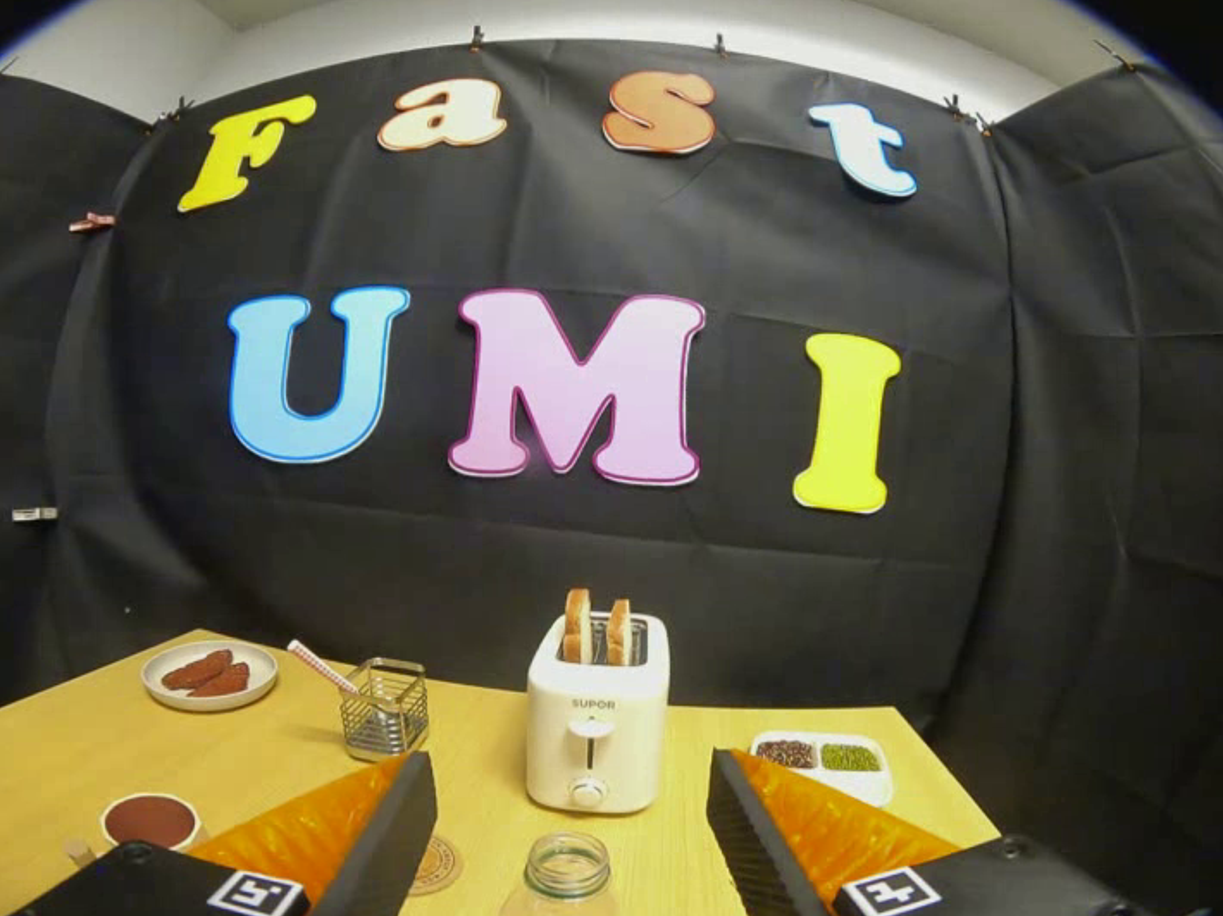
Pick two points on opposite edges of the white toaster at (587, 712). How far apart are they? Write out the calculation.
Physical size ≈ 11.4 cm
Edges: (529, 712), (665, 712)
Size in the image = 665 - 529 = 136 px
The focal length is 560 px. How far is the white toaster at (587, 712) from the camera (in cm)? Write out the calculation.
Depth = focal length × physical size / size in the image = 560 × 11.4 / 136 = 46.9 cm
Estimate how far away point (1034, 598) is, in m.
0.668
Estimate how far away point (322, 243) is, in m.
0.760
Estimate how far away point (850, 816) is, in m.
0.096
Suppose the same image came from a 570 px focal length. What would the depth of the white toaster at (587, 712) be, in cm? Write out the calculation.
Depth = focal length × physical size / size in the image = 570 × 11.4 / 136 = 47.8 cm
